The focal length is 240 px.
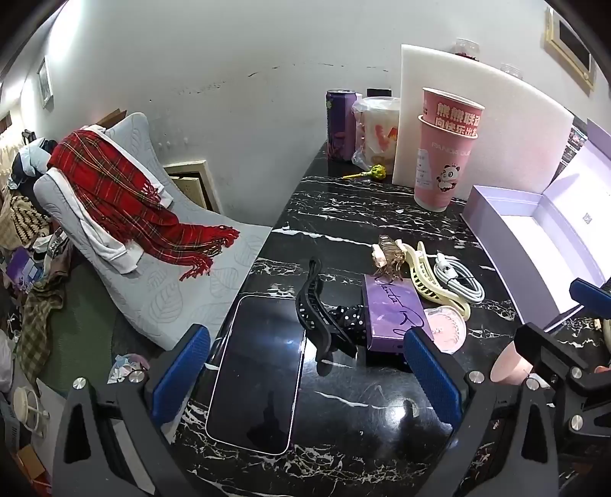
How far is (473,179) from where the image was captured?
305 mm

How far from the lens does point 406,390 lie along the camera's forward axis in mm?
163

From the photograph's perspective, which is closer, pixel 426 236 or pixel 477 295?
pixel 477 295

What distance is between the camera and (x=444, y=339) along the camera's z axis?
0.588ft

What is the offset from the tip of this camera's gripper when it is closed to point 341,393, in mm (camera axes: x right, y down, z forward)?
(30, 76, 37)

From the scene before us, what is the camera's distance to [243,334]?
203 mm

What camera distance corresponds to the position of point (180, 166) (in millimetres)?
754

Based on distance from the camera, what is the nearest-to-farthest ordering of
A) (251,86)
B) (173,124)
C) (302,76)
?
1. (302,76)
2. (251,86)
3. (173,124)

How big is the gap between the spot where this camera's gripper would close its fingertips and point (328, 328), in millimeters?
60

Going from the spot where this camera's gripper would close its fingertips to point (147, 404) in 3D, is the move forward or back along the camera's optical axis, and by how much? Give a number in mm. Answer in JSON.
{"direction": "back", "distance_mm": 77}

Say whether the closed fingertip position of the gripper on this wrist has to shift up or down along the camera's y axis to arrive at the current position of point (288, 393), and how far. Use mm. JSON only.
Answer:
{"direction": "down", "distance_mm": 74}

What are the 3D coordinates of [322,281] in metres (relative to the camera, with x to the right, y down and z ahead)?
(0.019, 0.024, 0.247)

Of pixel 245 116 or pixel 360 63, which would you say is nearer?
pixel 360 63

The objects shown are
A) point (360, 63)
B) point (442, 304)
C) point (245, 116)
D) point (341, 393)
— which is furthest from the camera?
point (245, 116)

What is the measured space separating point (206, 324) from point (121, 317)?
0.488 m

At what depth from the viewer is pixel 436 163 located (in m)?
0.258

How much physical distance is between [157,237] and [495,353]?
811 mm

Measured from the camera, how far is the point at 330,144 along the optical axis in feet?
1.374

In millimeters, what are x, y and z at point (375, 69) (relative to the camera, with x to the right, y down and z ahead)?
(167, -447, 399)

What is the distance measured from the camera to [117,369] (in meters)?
0.591

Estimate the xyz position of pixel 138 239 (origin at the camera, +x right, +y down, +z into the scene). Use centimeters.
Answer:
(-49.2, -5.6, 56.8)

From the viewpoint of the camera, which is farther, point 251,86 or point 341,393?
point 251,86

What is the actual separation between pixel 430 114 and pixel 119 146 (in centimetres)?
79.6

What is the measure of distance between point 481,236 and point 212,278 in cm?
62.9

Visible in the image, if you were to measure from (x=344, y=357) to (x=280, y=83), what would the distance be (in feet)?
2.057

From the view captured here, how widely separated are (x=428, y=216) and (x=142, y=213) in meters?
0.714

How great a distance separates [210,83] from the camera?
0.511m
